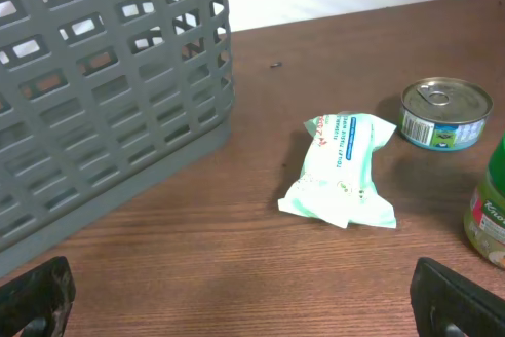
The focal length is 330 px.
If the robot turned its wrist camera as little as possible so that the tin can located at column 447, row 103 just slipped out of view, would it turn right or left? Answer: Left.
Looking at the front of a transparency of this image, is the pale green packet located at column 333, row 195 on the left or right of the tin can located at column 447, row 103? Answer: Left.
